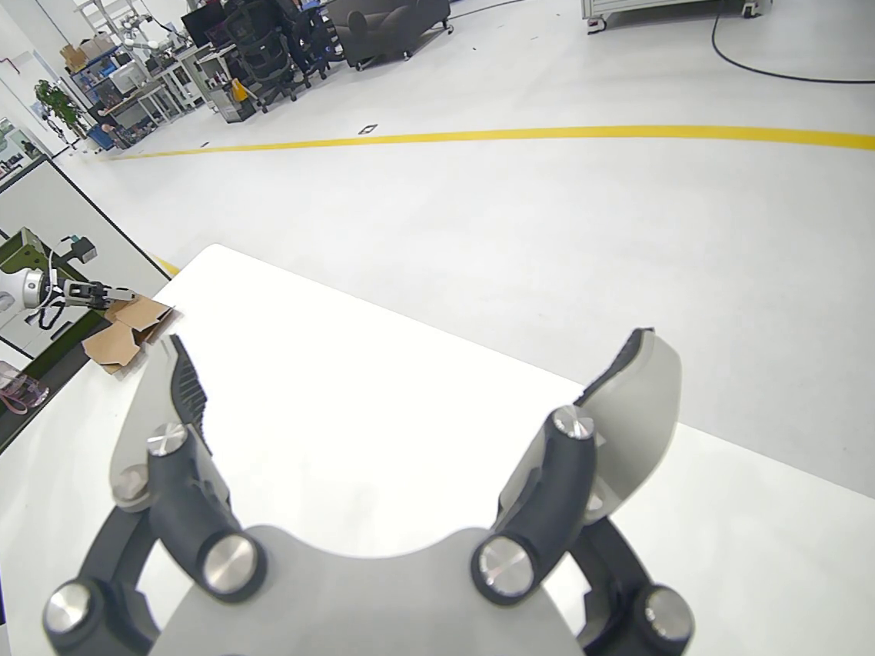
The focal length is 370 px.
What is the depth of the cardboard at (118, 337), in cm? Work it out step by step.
Physical size: about 14.3 cm
Edge pixels: (98, 363), (149, 299)
Size in pixels = sqrt((149 - 98)^2 + (363 - 299)^2) = 82 px
Depth = focal length * physical size / size in pixels = 370 * 14.3 / 82 = 64.5 cm
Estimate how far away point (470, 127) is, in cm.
210.9
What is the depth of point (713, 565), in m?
0.213
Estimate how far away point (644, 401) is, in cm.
7.6
